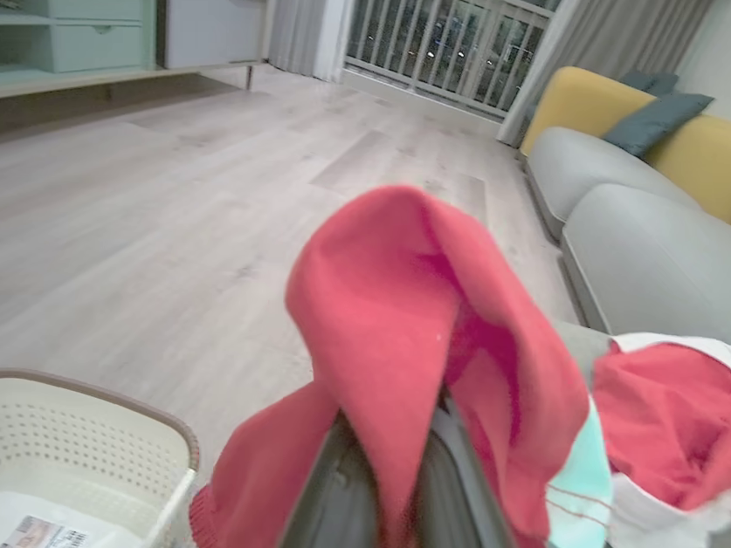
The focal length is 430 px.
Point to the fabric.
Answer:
[403, 314]

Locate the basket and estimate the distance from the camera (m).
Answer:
[10, 435], 0.539 m

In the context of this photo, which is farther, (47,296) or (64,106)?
(64,106)

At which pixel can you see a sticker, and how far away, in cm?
(42, 540), 50.9 cm

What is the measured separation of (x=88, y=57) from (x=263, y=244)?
92.1 centimetres

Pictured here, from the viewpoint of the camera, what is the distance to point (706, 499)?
0.27m

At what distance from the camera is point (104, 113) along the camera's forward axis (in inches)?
69.49

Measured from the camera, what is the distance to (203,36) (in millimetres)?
2007

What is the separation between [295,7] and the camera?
11.044 ft

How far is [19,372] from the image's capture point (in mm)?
522

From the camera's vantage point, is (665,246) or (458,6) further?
(458,6)

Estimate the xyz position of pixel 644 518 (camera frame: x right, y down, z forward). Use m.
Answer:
(0.169, 0.149, 0.249)

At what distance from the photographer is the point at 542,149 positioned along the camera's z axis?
2.45m

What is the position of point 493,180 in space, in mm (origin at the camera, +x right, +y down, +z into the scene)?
(754, -547, 2521)

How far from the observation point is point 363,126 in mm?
2756

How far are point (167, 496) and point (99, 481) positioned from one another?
10.4 centimetres

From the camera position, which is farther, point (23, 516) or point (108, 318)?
point (108, 318)

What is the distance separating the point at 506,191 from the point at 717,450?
2242mm

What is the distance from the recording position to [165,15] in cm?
173.1

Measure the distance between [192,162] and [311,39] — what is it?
2411 mm
